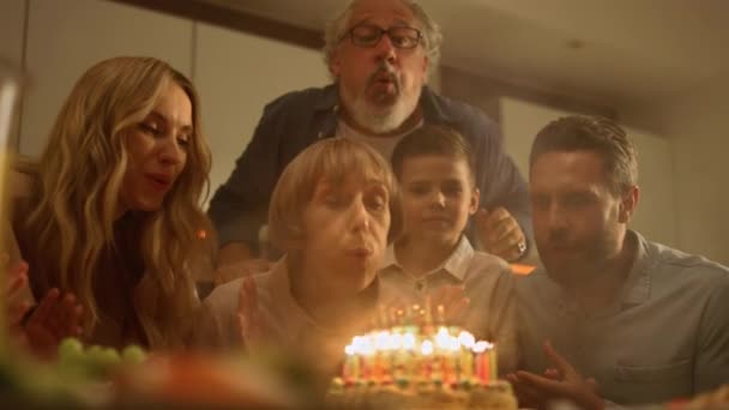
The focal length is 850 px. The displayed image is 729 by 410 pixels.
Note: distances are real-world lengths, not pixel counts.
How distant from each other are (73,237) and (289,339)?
36cm

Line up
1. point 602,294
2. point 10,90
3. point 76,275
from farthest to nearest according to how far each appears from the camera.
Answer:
point 602,294 > point 76,275 > point 10,90

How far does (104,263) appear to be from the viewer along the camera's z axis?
128 centimetres

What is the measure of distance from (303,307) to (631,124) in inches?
29.3

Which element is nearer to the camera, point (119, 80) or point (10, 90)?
point (10, 90)

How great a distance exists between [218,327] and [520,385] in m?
0.51

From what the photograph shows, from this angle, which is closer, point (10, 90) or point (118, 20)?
point (10, 90)

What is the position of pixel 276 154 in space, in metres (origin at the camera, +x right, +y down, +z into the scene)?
(-0.15, -0.09, 1.46)

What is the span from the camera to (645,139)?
162 centimetres

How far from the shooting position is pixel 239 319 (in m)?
1.35

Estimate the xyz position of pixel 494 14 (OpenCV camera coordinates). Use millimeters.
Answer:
(247, -361, 1608)

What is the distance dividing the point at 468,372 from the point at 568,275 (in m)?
0.44

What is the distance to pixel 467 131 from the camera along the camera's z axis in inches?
61.1

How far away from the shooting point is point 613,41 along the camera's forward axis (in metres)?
1.69

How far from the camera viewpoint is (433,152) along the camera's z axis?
4.92ft

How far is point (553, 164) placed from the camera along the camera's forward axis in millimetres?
1559

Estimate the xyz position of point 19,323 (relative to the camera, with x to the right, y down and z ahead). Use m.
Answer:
(-0.46, 0.16, 1.14)

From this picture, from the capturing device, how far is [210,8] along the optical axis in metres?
1.48

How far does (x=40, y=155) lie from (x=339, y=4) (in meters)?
0.60

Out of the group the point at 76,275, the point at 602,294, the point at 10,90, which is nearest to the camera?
the point at 10,90

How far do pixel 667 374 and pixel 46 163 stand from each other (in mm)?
1057

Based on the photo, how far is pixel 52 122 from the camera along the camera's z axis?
4.33ft
